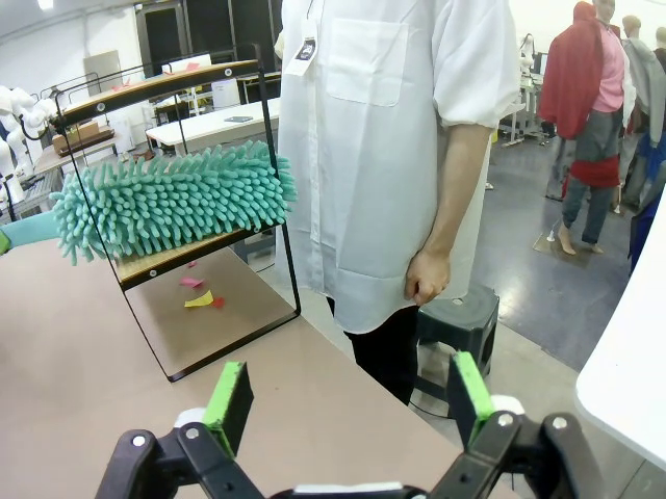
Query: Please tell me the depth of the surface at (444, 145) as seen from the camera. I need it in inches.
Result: 21.1 inches
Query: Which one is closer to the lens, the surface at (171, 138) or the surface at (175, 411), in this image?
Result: the surface at (175, 411)
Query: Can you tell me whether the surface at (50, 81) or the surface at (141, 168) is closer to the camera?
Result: the surface at (141, 168)
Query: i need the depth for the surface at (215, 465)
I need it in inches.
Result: 3.2 inches
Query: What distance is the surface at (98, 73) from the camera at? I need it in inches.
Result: 179.6 inches
